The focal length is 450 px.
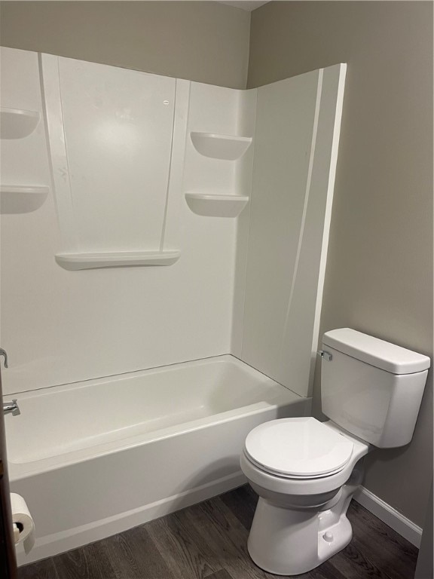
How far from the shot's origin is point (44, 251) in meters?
2.25

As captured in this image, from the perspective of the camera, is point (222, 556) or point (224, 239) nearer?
point (222, 556)

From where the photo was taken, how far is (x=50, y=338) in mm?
2350

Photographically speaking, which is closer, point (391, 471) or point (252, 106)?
point (391, 471)

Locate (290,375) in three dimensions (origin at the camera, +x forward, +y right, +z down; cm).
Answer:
(252, 41, 48)

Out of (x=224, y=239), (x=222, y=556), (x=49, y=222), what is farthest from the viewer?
(x=224, y=239)

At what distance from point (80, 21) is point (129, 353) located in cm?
172

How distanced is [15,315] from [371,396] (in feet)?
5.60

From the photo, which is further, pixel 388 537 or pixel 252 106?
pixel 252 106

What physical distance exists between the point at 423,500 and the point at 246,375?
45.4 inches

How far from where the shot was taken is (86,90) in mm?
2199

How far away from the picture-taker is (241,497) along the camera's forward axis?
7.36 ft

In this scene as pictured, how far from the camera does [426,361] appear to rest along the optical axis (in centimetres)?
181

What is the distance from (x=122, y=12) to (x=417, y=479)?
260 centimetres

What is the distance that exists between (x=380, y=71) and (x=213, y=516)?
212cm

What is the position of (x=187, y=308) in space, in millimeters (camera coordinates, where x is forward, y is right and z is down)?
(2775, -178, 118)

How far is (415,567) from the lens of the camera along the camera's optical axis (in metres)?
1.85

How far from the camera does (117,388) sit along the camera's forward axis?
2529mm

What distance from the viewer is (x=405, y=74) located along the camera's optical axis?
72.0 inches

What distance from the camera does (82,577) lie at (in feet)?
5.74

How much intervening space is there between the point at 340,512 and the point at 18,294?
1.81 meters

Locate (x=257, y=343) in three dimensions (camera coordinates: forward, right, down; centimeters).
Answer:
(276, 25, 33)

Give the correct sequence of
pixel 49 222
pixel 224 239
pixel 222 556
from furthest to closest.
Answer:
1. pixel 224 239
2. pixel 49 222
3. pixel 222 556
